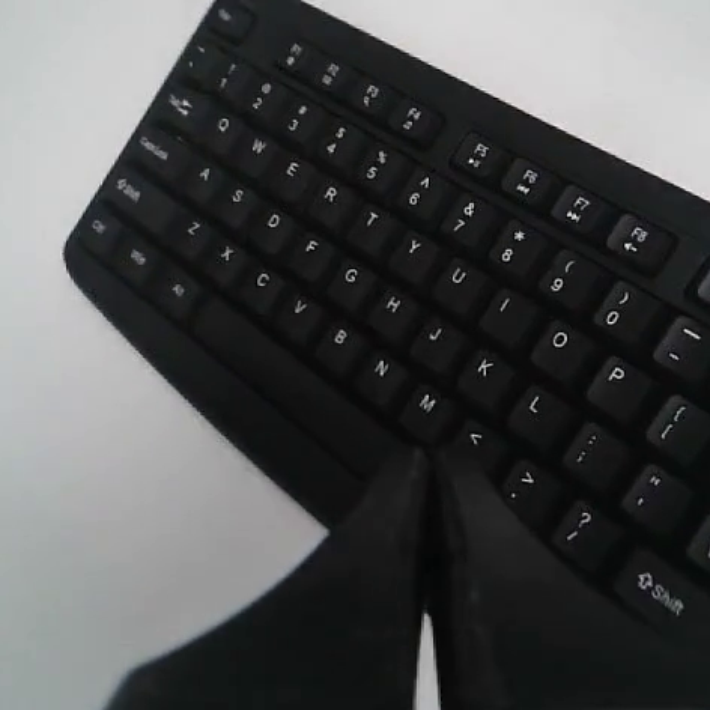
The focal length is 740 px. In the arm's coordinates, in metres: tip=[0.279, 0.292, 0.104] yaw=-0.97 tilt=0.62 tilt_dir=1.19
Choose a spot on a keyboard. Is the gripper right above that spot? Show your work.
Keyboard: at (369, 263)
Where the gripper would land: (544, 502)
Error right in the image: about -0.059 m
Error up in the image: about 0.075 m
Image right, in the arm's axes = (cos(yaw), sin(yaw)) = (cos(-0.97), sin(-0.97)) = (0.565, -0.825)
Image up, in the arm's axes = (-sin(yaw), cos(yaw)) = (0.825, 0.565)
Move = error right * image right + error up * image up = -0.059 * (0.565, -0.825) + 0.075 * (0.825, 0.565) = (0.029, 0.091) m
Target = tip + move = (0.279, 0.292) + (0.029, 0.091) = (0.308, 0.383) m
Length of the move = sqrt(0.029^2 + 0.091^2) = 0.096 m
Lined up (within 0.02 m)? 0.096 >= 0.02, so no
